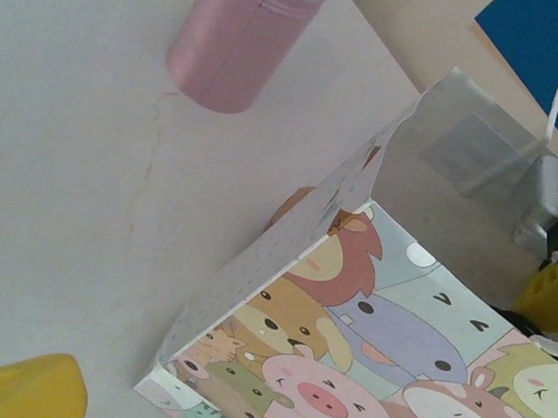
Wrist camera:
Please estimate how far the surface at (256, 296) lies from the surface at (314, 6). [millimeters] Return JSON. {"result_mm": 313}
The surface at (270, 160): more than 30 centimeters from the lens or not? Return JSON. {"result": true}
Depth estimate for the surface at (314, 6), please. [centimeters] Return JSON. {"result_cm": 42.8}
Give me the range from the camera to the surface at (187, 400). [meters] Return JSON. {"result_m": 0.312}
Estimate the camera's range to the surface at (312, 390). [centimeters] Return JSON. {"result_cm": 23.5}
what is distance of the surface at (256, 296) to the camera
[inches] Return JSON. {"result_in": 8.1}
